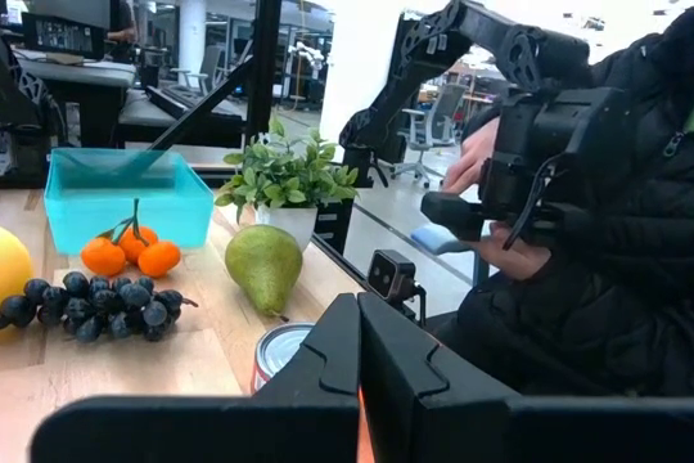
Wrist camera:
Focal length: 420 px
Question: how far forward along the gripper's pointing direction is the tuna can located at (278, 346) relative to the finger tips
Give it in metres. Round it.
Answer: 0.17 metres

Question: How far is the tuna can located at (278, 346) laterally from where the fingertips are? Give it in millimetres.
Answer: 42 millimetres to the left

